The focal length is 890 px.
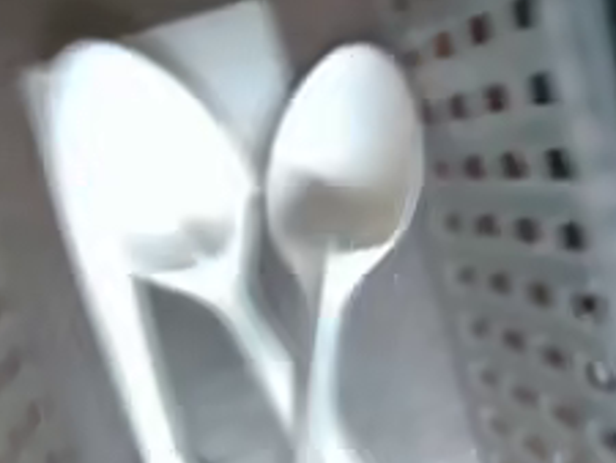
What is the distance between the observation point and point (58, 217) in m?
0.220

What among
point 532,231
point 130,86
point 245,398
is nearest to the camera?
point 532,231

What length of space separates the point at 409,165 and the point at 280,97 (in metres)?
0.036

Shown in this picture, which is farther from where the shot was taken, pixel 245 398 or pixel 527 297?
pixel 245 398

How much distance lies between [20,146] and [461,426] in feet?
0.443

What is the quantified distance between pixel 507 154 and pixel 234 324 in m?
0.081

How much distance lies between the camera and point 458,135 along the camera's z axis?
0.680 feet

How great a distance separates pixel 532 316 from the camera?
0.195 meters

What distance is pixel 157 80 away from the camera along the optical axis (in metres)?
0.208

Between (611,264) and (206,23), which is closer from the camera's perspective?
(611,264)

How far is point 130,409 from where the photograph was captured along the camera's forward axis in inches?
8.75

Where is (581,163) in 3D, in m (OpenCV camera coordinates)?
(0.049, -0.012, 0.161)

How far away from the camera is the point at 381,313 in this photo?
9.21 inches

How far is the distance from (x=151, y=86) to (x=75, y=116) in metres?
0.019

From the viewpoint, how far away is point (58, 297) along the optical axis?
8.69 inches

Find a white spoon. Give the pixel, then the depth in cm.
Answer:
[340,141], 21.9 cm

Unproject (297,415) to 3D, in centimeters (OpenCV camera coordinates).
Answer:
(-0.3, 4.8, 23.1)

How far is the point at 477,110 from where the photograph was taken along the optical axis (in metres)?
0.195
